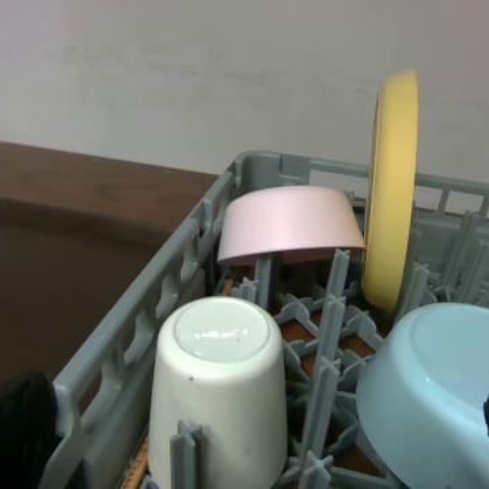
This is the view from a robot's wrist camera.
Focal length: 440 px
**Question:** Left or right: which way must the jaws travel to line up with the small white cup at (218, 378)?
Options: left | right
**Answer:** left

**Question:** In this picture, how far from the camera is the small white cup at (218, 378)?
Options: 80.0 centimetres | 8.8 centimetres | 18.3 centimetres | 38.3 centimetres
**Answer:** 18.3 centimetres

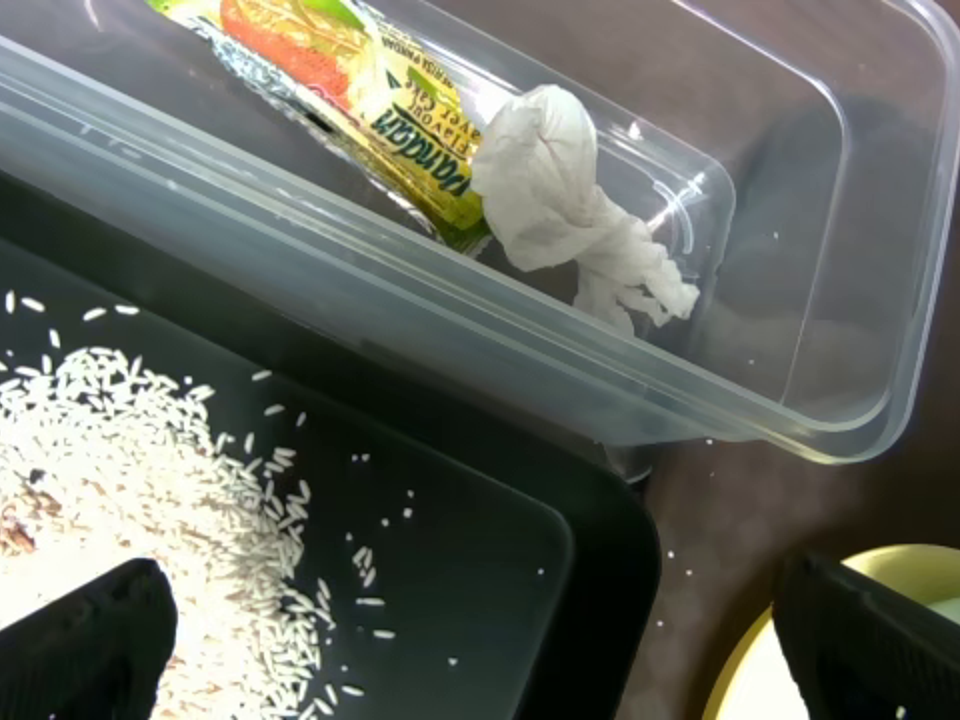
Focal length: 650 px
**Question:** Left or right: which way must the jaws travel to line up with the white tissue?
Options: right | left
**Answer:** right

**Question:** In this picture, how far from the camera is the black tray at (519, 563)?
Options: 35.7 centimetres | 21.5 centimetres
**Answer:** 21.5 centimetres

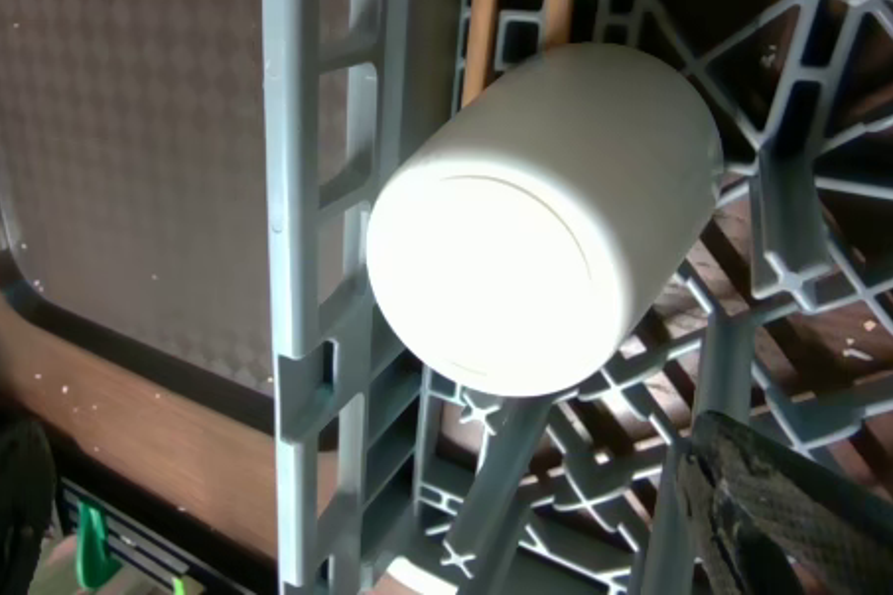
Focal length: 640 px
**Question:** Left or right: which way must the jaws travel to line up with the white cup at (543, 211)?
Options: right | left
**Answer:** right

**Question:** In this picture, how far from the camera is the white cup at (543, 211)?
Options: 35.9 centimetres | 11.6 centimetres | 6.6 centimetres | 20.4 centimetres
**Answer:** 11.6 centimetres

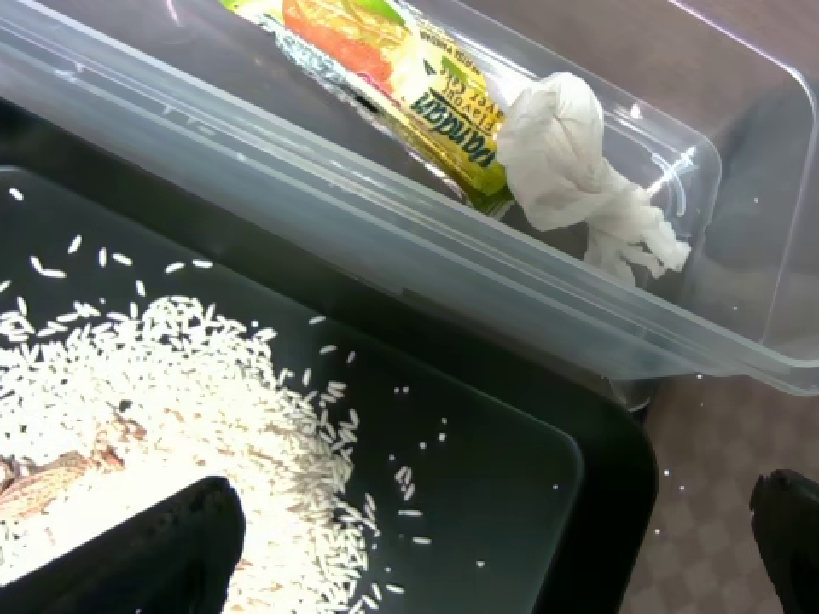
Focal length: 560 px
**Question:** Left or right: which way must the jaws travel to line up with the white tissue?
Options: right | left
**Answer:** right

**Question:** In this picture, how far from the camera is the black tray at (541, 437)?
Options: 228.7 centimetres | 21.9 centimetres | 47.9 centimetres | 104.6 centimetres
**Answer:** 21.9 centimetres

